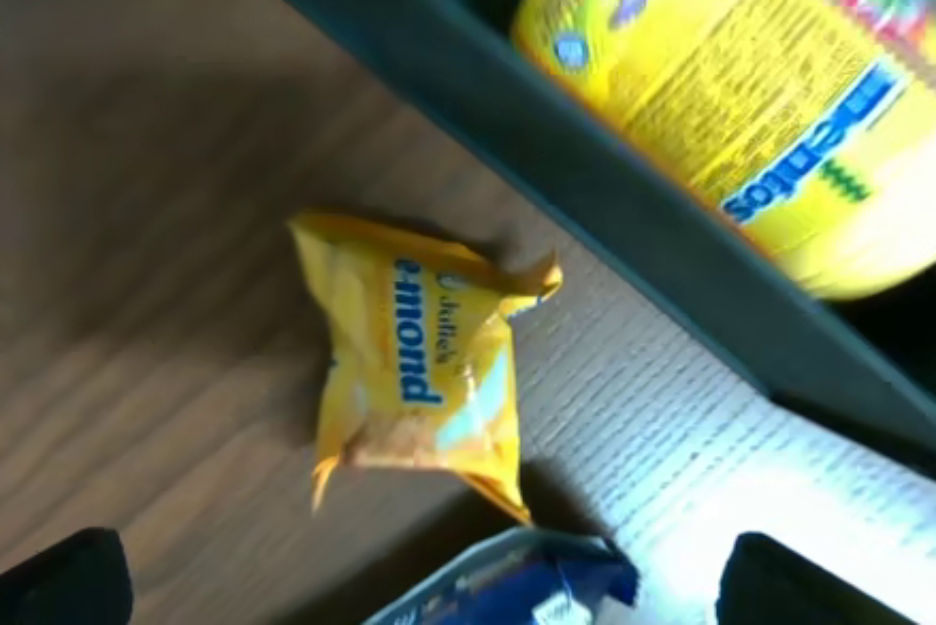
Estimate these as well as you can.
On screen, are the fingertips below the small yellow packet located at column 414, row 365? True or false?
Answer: True
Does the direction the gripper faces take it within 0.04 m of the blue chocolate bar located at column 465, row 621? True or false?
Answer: False
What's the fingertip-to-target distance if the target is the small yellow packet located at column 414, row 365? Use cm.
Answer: 5.8 cm
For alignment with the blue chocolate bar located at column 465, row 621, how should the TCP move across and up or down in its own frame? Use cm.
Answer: 1.2 cm to the right, 6.6 cm down
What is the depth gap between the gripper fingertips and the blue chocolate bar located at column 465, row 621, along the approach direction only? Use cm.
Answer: 4.8 cm
